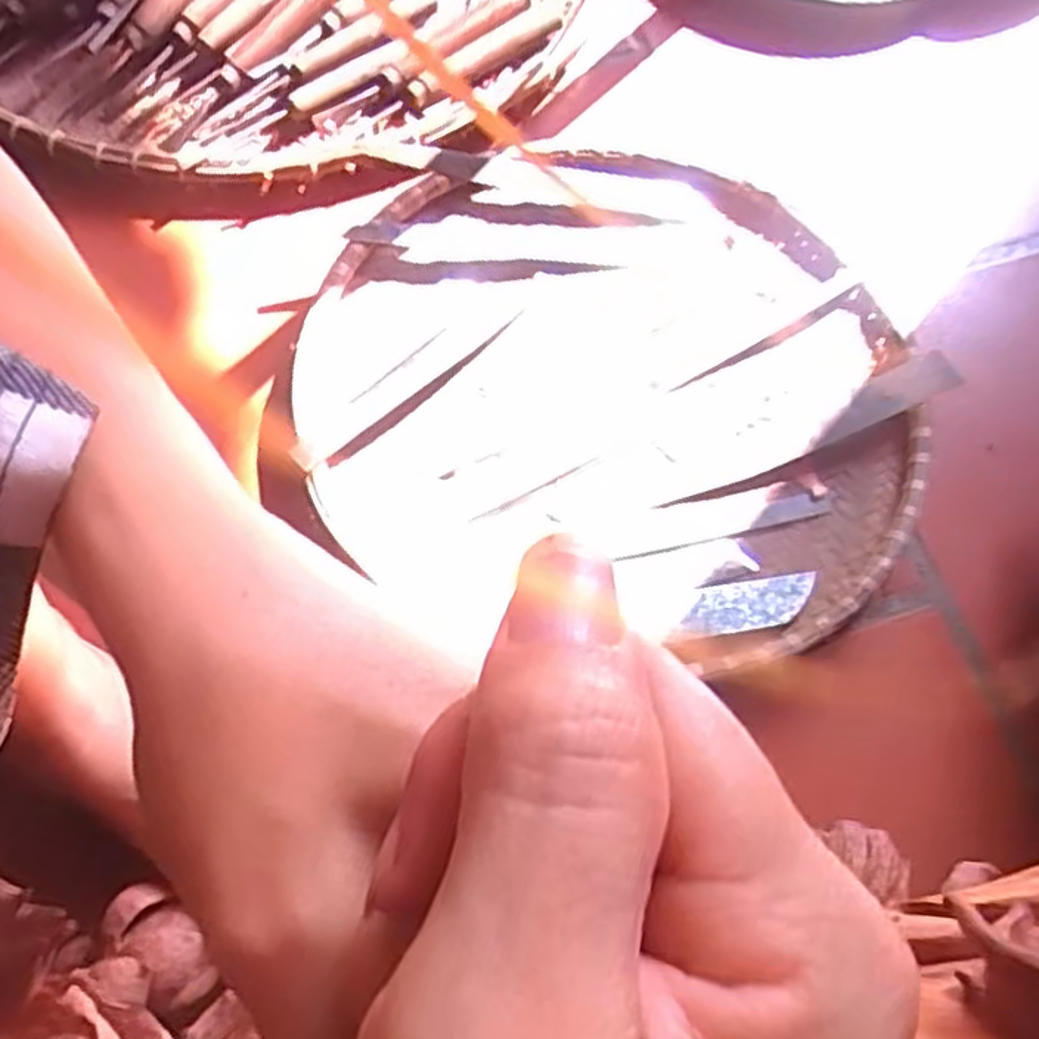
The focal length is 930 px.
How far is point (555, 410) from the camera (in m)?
0.509
